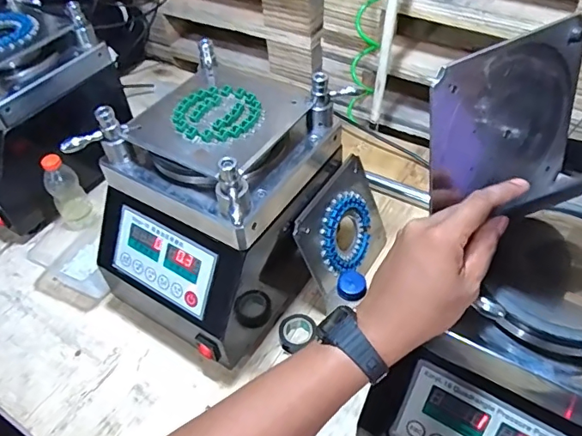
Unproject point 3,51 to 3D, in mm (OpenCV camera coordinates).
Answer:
(-428, -248, 727)

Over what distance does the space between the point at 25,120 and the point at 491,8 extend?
2.582 feet

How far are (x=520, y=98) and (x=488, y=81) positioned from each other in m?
0.05

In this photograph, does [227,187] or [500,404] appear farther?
[227,187]

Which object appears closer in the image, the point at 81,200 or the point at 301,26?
the point at 81,200

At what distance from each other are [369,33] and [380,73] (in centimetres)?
8.7

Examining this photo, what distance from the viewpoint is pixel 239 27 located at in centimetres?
111.8

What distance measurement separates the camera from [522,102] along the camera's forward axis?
431 millimetres

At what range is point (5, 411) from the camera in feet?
2.04

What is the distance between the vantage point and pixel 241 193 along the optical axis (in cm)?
49.1

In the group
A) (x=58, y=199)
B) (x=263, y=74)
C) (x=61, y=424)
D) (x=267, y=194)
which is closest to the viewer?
(x=267, y=194)

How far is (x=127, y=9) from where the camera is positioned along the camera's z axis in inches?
43.68

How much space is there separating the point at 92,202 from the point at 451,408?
660 mm

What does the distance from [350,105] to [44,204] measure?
61.9 cm

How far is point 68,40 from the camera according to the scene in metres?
0.78

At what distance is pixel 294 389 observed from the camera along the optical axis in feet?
1.13

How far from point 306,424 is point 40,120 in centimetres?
66.2

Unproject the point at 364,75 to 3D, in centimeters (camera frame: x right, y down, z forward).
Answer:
(15.5, -29.9, 102.8)

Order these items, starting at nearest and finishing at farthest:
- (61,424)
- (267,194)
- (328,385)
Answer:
1. (328,385)
2. (267,194)
3. (61,424)

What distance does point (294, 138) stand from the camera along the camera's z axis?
60.1 centimetres

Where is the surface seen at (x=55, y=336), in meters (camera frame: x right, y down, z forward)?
(-0.336, 0.170, 0.696)

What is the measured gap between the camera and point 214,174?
50.2 cm
